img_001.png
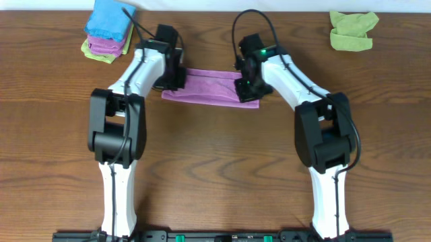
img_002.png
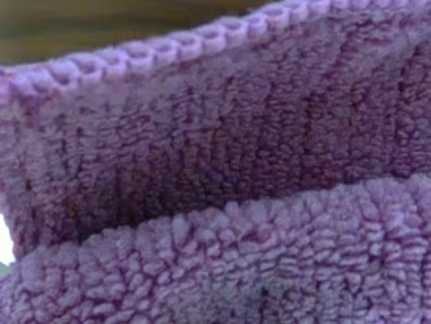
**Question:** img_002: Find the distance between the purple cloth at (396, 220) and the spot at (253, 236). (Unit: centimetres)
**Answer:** 2.1 cm

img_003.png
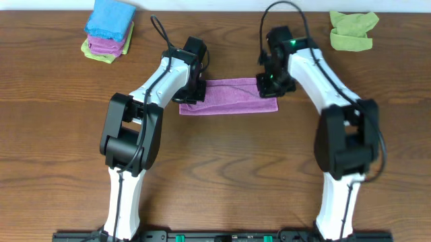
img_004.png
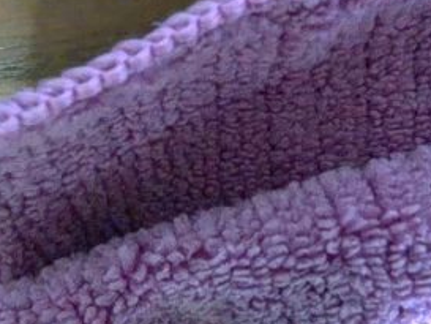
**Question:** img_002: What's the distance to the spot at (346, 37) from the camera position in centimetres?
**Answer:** 7.5 cm

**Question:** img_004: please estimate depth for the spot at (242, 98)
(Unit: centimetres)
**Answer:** 7.6 cm

